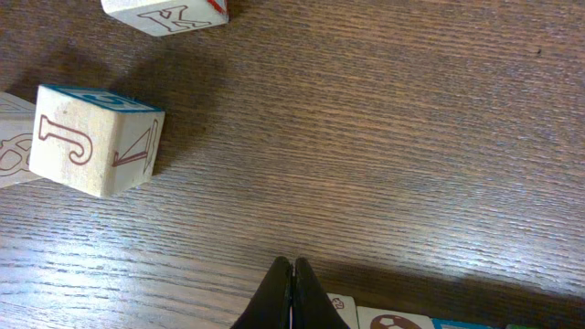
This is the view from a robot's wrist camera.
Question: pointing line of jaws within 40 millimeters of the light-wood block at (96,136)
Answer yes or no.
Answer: no

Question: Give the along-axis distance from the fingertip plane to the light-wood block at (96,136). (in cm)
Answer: 1.8 centimeters

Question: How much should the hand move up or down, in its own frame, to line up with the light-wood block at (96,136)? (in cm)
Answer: up by 4.0 centimeters

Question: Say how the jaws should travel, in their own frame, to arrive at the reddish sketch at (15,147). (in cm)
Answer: left by 10.6 centimeters / up by 3.0 centimeters / forward by 3.3 centimeters

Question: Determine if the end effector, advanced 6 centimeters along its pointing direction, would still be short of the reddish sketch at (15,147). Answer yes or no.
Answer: no

